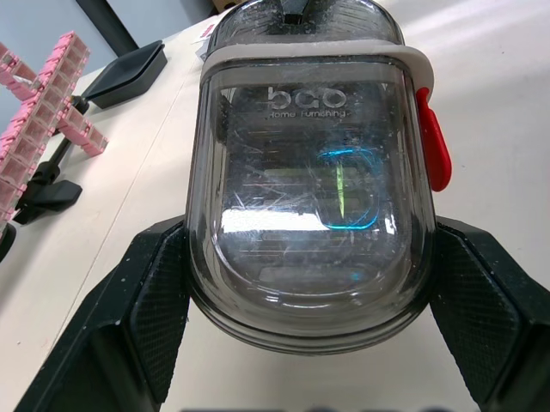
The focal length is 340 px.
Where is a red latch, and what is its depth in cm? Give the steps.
Location: (436, 154)
Edge pixels: (423, 87), (443, 188)
Span in the image = √((443 − 423)² + (188 − 87)²) = 103 px
Physical span ≈ 3.1 cm
Distance from the camera = focal length × physical span ÷ span in the image = 340 × 3.1 ÷ 103 = 10.2 cm
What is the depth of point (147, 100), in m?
0.457
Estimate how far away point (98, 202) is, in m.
0.308
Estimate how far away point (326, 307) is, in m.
0.075
